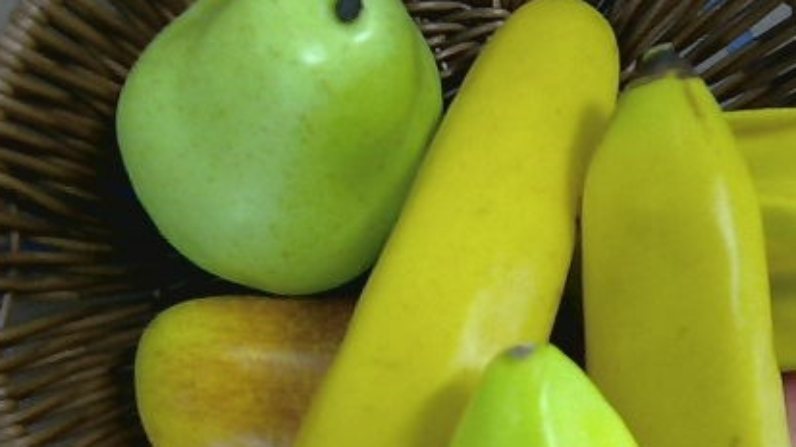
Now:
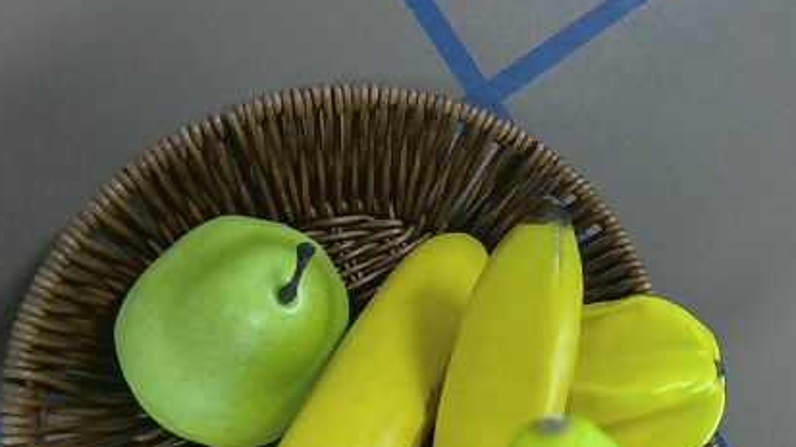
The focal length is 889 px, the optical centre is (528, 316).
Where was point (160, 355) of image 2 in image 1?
[169, 139]
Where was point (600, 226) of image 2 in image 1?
[790, 6]
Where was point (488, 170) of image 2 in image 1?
out of view
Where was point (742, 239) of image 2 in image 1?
out of view
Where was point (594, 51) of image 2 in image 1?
out of view
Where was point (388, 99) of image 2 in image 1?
out of view
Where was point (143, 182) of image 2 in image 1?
out of view
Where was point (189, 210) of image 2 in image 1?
out of view
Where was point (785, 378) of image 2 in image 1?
out of view
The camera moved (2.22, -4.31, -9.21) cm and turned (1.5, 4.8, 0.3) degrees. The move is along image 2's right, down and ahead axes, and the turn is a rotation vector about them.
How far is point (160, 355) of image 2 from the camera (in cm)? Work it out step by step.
In image 1: (169, 139)
Lens distortion: small
With the camera's turn undone = (169, 139) rotated by (-1.5, -4.8, -0.3) degrees = (80, 159)
Disparity in y = 159 − 355 = -196 px
Pixels from centre = 159 − 316 = -157 px
Depth = (focal length × move down − pixels from centre × move ahead) / disparity = (889 × (-4.31) − (-157) × (-9.21)) / (-196) = (-3831.59 − 1445.97) / (-196) = -5277.56 / (-196) = 26.9 cm
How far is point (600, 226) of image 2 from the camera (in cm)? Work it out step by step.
In image 1: (790, 6)
Lens distortion: small
With the camera's turn undone = (790, 6) rotated by (-1.5, -4.8, -0.3) degrees = (707, 37)
Disparity in y = 37 − 226 = -189 px
Pixels from centre = 37 − 316 = -279 px
Depth = (focal length × move down − pixels from centre × move ahead) / disparity = (889 × (-4.31) − (-279) × (-9.21)) / (-189) = (-3831.59 − 2569.59) / (-189) = -6401.18 / (-189) = 33.9 cm
